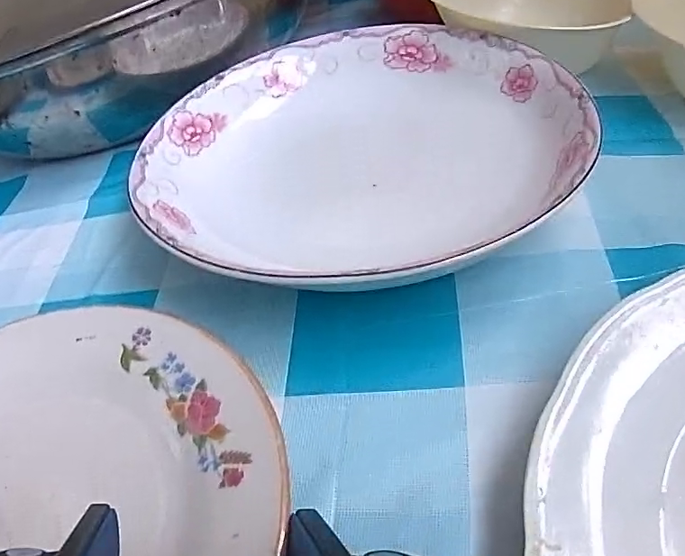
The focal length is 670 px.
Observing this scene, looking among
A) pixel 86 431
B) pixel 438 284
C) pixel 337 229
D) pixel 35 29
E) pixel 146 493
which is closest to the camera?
pixel 146 493

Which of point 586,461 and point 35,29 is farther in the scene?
point 35,29

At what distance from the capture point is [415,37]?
12.13 inches

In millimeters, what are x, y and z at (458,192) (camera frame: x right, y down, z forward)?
(44, -33, 252)

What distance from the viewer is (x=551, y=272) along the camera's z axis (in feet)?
0.73

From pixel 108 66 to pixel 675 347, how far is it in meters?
0.25

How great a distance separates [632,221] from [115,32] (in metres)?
0.23

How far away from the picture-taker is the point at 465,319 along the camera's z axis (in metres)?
0.21

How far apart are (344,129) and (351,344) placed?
12.0 centimetres

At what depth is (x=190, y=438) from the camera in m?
0.18

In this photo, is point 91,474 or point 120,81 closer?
point 91,474

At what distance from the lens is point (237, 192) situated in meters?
0.27

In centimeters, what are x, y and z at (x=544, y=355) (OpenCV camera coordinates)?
(6.2, 2.2, 19.9)

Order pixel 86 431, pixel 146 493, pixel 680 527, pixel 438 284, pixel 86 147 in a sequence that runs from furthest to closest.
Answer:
pixel 86 147 > pixel 438 284 > pixel 86 431 > pixel 146 493 > pixel 680 527

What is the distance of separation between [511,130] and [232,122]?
0.406 feet

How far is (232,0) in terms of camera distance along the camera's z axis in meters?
0.30

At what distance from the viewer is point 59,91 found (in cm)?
28.4

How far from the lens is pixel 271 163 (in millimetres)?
288

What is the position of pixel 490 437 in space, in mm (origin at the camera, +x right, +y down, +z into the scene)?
(42, 43, 181)

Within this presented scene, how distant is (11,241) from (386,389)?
0.686 ft

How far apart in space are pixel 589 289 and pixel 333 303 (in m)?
0.09

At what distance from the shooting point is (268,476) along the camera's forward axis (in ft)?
0.53
